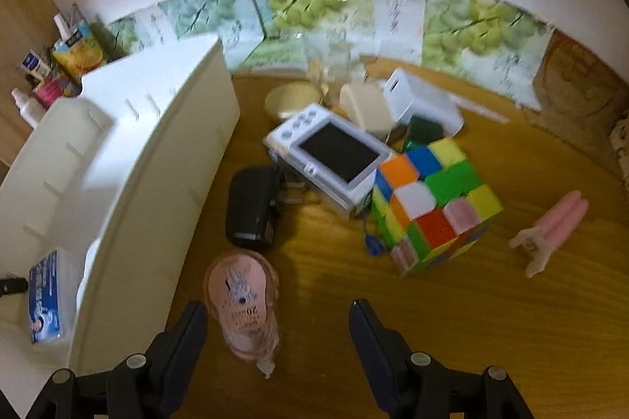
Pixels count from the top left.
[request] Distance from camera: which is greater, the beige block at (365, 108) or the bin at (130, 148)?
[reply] bin
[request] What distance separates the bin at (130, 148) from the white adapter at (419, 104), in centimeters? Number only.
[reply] 28.6
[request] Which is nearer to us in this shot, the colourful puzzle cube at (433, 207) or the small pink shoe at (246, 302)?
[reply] colourful puzzle cube
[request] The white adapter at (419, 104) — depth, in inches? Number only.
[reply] 6.5
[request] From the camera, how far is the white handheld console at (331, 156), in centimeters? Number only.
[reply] 18.1
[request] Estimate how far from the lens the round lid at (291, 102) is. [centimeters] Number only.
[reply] 22.3
